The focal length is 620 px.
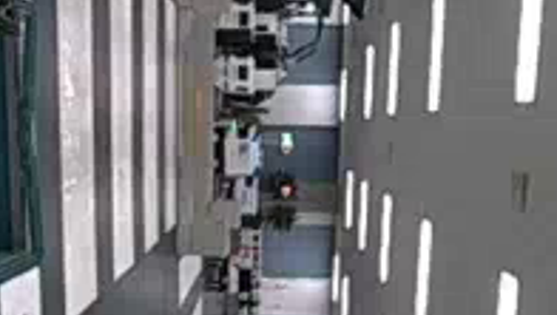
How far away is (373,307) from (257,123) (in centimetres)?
341.8

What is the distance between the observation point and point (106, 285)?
3879mm

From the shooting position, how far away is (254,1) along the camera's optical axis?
9.335 m

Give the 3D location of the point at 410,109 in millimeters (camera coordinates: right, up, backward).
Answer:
(1604, 574, -7715)

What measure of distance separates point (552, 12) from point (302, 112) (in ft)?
28.065

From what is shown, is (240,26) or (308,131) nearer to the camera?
(240,26)

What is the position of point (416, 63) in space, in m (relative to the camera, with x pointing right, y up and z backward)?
(1.615, 1.090, -7.500)

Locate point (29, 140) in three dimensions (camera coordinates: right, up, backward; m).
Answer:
(-0.193, 0.013, -0.474)

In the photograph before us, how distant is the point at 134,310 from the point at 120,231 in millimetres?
820

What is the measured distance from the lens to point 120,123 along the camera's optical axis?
13.766ft

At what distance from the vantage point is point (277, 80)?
10124mm

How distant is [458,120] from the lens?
222.80 inches

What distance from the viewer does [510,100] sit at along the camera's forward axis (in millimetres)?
4444

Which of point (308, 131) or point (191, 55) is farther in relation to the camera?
point (308, 131)

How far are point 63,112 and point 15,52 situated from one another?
9.143 ft

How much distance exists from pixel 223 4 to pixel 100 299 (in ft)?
12.994

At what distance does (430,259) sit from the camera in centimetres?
643.4

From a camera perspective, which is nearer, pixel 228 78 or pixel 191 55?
pixel 191 55

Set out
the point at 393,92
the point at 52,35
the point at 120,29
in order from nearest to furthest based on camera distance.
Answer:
the point at 52,35 → the point at 120,29 → the point at 393,92

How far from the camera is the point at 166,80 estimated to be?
5.834m

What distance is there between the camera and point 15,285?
251.3 cm

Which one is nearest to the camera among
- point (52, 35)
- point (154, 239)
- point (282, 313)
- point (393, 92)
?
point (52, 35)

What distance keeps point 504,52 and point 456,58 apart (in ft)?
4.239
